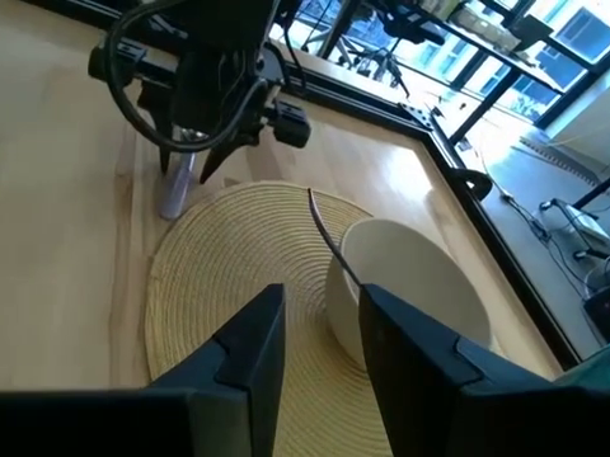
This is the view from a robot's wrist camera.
Measured from the camera, point [400, 262] is 393 mm away.
Point [538, 111] is more remote from the camera than point [71, 321] by 4670 mm.
Point [158, 325] sits 283 mm from the camera.
Ranking point [345, 43] and point [186, 173] by depth, the farther comes out as point [345, 43].
